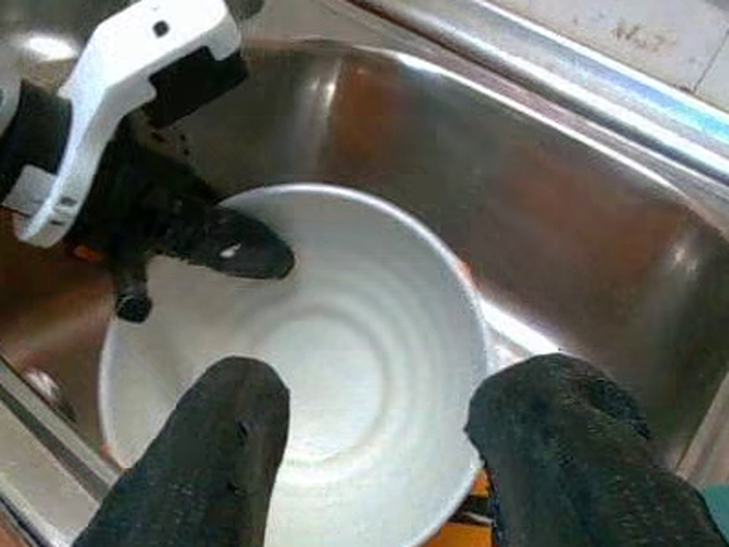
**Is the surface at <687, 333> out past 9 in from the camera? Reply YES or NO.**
YES.

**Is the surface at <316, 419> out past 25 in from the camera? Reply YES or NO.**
NO.

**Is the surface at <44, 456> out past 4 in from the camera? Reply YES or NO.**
YES.

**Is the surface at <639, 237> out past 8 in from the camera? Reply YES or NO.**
YES.

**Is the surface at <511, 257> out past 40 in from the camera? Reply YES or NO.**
NO.

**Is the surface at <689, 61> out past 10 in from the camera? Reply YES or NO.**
YES.

